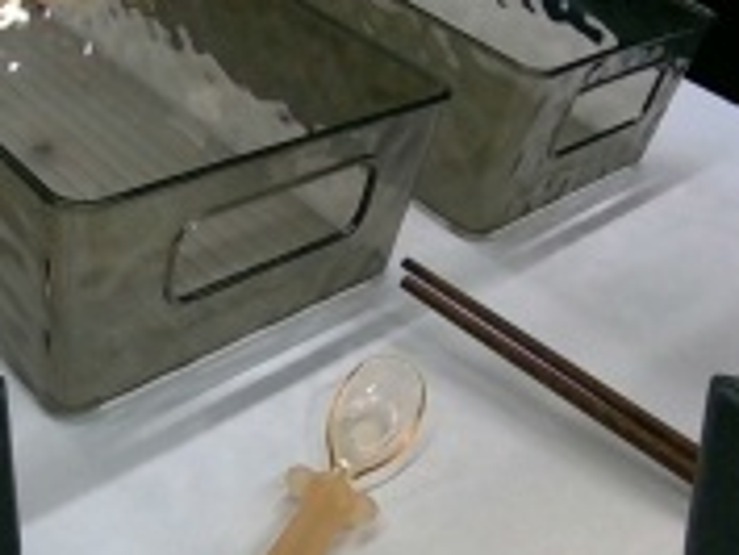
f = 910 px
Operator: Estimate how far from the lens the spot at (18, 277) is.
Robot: Approx. 0.241 m
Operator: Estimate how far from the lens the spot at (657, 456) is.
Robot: Approx. 0.294 m
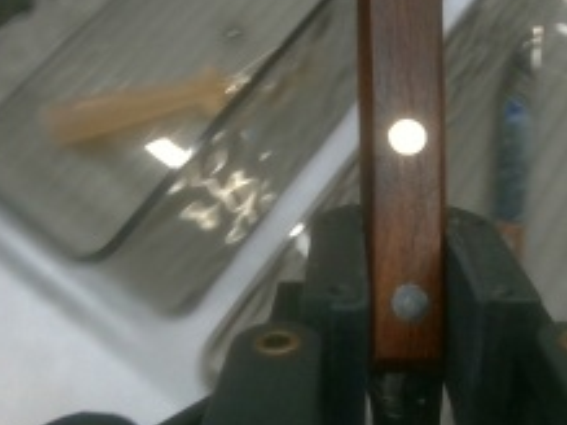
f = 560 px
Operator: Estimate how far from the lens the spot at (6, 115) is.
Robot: Approx. 0.291 m
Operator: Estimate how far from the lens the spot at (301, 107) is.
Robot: Approx. 0.219 m
